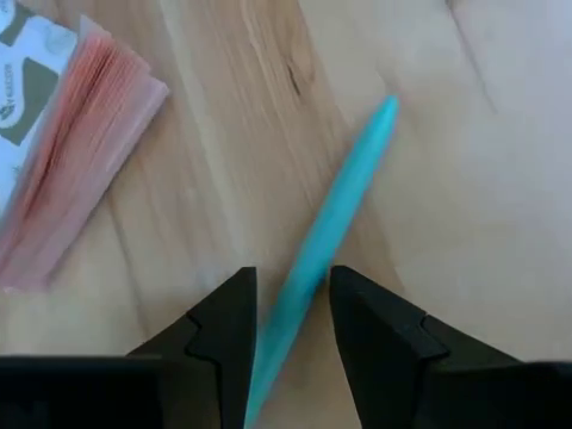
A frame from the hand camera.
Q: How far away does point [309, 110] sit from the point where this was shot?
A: 122 mm
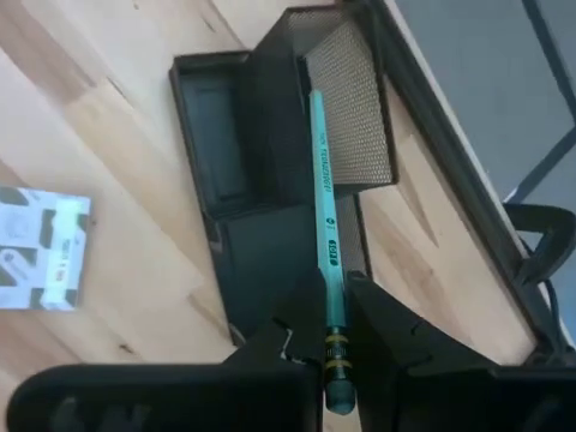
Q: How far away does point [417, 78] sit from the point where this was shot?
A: 331 mm
